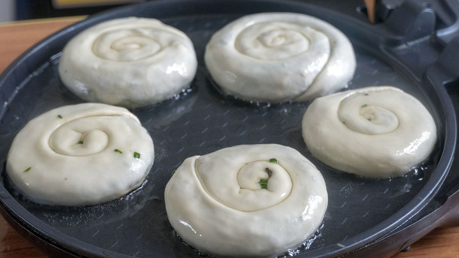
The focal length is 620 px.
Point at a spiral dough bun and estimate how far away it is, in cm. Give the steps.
Location: (243, 203)
Edge pixels: (166, 205), (327, 196)
Span in pixels = sqrt((327 - 166)**2 + (205 - 196)**2) = 161 px
Real span ~ 9.7 cm
Depth = focal length * real span / span in pixels = 620 * 9.7 / 161 = 37.4 cm
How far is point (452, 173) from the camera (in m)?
0.408
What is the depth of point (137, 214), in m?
0.398
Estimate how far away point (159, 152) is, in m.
0.445
